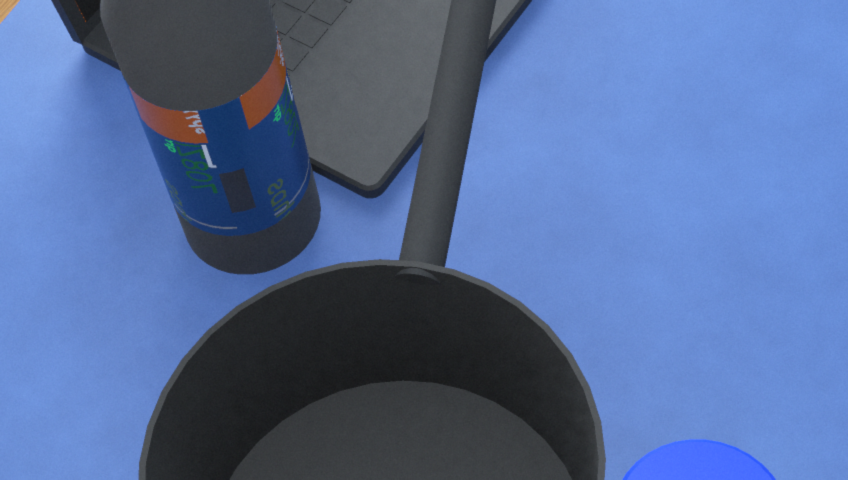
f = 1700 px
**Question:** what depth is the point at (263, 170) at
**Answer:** 84.0 centimetres

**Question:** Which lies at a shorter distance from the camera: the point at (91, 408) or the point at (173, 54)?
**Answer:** the point at (173, 54)

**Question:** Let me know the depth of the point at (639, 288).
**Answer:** 88.8 centimetres

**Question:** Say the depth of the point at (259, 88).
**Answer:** 79.5 centimetres

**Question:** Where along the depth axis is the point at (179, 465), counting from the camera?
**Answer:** 78.0 centimetres

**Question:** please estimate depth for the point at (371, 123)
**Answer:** 94.3 centimetres

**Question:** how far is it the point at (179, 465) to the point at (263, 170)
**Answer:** 15.4 centimetres

